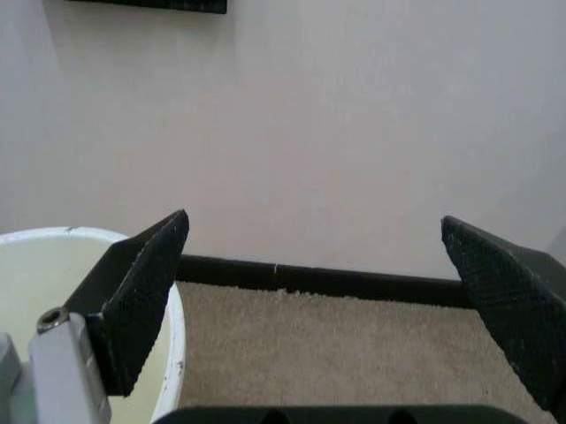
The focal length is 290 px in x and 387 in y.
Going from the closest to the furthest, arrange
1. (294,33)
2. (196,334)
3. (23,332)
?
1. (23,332)
2. (294,33)
3. (196,334)

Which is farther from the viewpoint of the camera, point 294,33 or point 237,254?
point 237,254

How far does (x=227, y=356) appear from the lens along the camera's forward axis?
0.51 meters

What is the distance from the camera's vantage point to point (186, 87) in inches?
19.25

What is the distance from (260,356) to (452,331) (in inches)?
15.59

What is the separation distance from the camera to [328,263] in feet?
2.01

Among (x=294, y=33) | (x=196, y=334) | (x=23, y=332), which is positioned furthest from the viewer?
(x=196, y=334)

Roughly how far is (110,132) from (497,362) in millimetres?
794

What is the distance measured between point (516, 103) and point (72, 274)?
2.168 feet

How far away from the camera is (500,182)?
53.0cm

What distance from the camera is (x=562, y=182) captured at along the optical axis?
0.53 metres

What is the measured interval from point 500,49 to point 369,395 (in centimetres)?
47.0

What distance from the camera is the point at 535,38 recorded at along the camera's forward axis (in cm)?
44.4

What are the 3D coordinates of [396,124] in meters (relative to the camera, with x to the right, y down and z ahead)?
(0.203, -0.115, 0.500)

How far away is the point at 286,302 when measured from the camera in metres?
0.61

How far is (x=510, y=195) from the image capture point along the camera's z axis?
1.769 ft

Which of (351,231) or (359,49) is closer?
(359,49)

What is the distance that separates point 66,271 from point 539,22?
67.6cm

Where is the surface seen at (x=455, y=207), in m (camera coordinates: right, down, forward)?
(0.338, -0.008, 0.551)

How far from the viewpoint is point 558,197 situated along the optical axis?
536 mm

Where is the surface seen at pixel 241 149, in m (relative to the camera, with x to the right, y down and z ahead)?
(-0.071, -0.087, 0.526)

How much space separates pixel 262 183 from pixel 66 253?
0.33m
